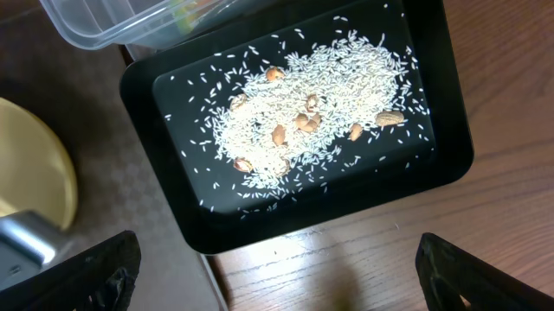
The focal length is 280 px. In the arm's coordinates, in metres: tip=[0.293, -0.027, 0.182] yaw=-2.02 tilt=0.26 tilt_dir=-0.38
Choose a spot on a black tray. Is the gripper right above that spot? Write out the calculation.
Black tray: pixel (377, 181)
Going straight down, the gripper lands at: (278, 156)
Offset right in the image ≈ 0.102 m
Offset up in the image ≈ -0.024 m
Image right, in the arm's axes = (cos(yaw), sin(yaw)) = (cos(-2.02), sin(-2.02)) = (-0.434, -0.901)
Image up, in the arm's axes = (-sin(yaw), cos(yaw)) = (0.901, -0.434)
Move = offset right · image right + offset up · image up = 0.102 · (-0.434, -0.901) + (-0.024) · (0.901, -0.434) = (-0.066, -0.081) m
Target = tip + move = (0.293, -0.027) + (-0.066, -0.081) = (0.227, -0.108) m
Distance to move = √((-0.066)² + (-0.081)²) = 0.104 m
Lined up (within 0.02 m)? 0.104 ≥ 0.02, so no
